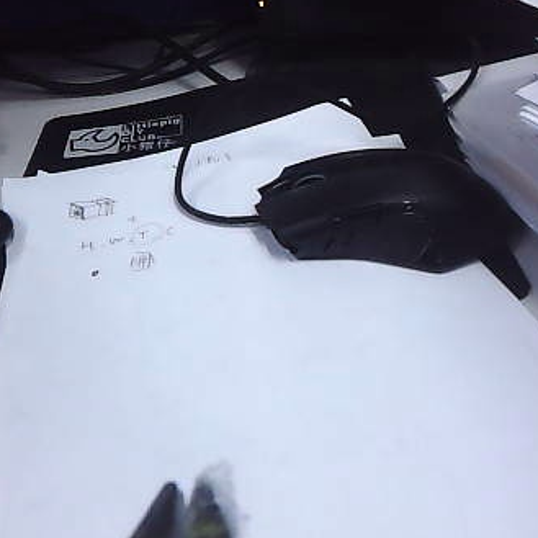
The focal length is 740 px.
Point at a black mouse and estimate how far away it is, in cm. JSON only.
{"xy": [399, 206], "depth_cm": 34.2}
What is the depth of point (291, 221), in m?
0.35
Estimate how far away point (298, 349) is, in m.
0.31
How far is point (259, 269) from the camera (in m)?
0.35
